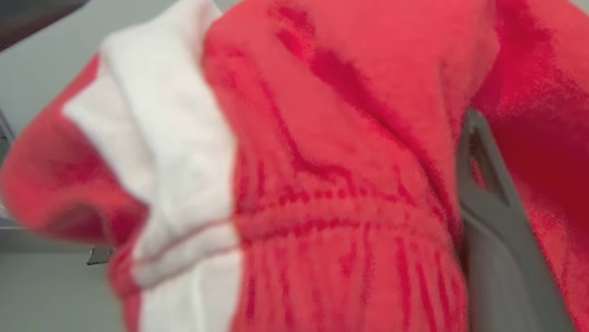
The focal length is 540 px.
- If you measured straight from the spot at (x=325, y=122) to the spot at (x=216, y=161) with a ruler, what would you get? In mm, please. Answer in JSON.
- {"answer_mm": 16}
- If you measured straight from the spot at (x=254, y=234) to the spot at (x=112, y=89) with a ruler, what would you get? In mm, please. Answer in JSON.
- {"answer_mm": 34}
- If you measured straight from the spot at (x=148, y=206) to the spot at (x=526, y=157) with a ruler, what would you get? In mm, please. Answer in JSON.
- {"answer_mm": 71}
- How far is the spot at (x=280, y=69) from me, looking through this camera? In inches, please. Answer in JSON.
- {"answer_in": 3.3}
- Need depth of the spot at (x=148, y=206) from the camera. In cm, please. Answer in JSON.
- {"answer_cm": 7.9}
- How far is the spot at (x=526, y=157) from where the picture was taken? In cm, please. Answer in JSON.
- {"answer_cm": 10.4}
